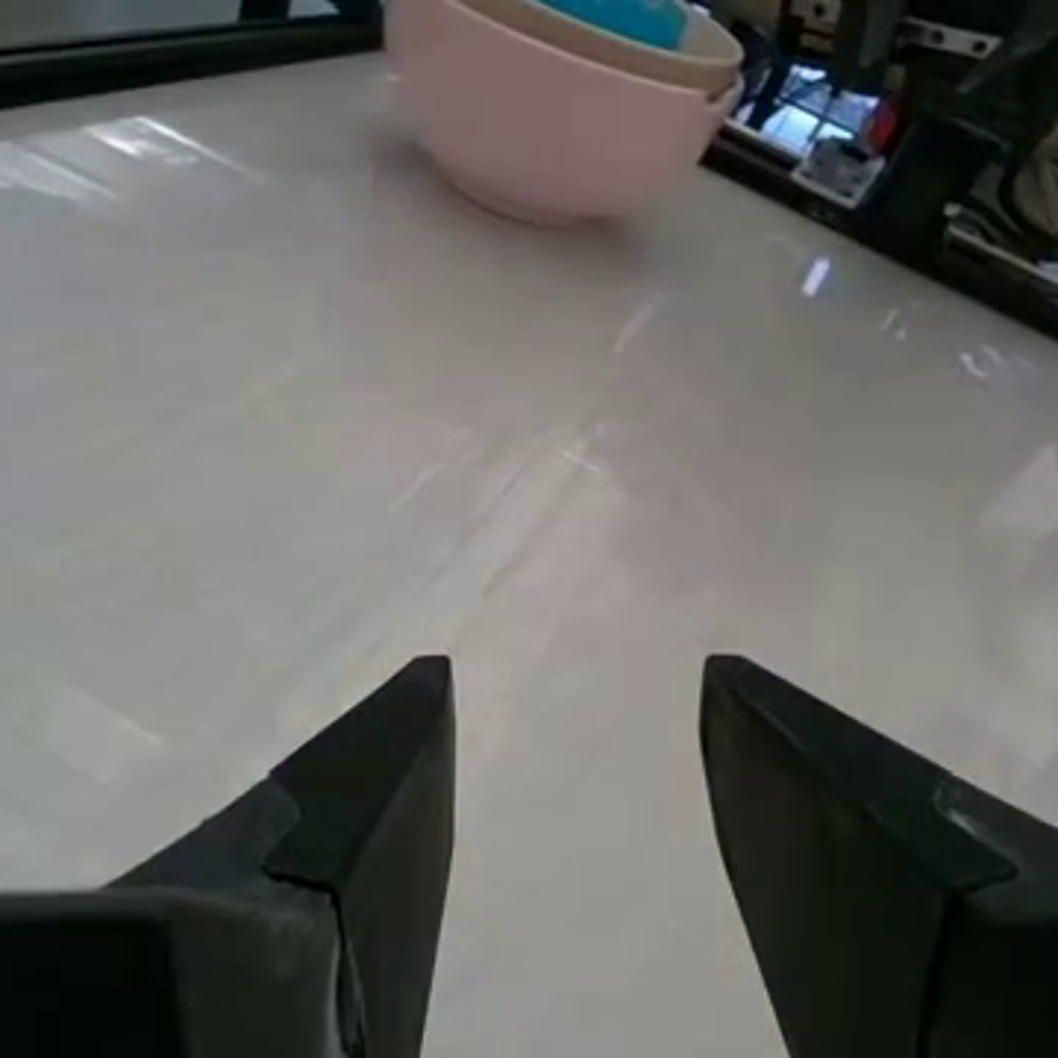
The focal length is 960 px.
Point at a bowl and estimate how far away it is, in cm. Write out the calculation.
Position in the image: (562, 136)
Edge pixels: (398, 84), (692, 167)
Apparent size = √((692 - 398)² + (167 - 84)²) = 305 px
Real size ≈ 16.1 cm
Distance from the camera = focal length × real size / apparent size = 960 × 16.1 / 305 = 50.7 cm
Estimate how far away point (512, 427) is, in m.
0.380
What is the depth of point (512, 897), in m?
0.212
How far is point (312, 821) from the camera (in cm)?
6.8
